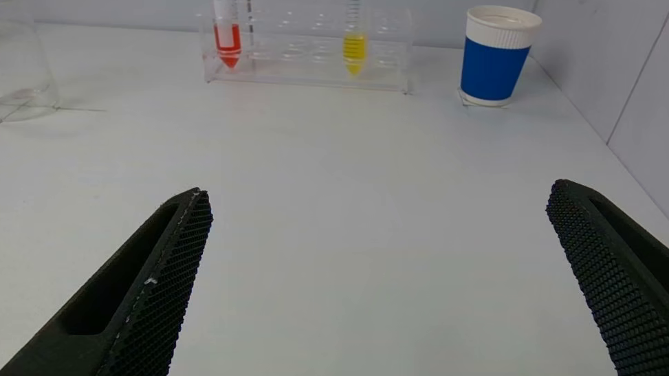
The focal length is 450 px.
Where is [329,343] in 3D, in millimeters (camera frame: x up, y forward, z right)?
(-87, 246, -3)

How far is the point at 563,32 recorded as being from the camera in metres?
0.562

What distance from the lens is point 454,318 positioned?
0.863 ft

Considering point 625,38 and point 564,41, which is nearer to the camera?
point 625,38

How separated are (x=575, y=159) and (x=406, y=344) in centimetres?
28.3

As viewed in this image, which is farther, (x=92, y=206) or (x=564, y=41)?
(x=564, y=41)

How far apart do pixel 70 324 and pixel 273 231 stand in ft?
0.799

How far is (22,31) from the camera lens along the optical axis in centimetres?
41.8

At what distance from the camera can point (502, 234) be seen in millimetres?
329

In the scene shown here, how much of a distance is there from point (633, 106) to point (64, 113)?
546mm

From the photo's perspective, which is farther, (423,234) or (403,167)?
(403,167)

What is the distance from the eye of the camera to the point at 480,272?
11.63 inches

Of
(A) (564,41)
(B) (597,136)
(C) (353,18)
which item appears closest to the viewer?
(B) (597,136)

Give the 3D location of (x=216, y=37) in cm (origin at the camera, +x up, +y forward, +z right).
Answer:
(16.6, 51.1, -13.0)

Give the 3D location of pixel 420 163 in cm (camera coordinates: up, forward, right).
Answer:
(2.1, 40.4, 7.8)

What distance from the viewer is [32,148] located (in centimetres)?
40.0

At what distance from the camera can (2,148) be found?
0.398 meters

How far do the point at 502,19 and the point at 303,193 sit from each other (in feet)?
1.035

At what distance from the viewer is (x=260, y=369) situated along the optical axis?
0.231 metres

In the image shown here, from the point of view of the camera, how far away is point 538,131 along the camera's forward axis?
46.3 cm

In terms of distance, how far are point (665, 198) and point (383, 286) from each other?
0.258m

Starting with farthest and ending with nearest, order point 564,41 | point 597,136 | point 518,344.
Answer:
point 564,41, point 597,136, point 518,344

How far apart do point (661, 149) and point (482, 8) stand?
0.237m
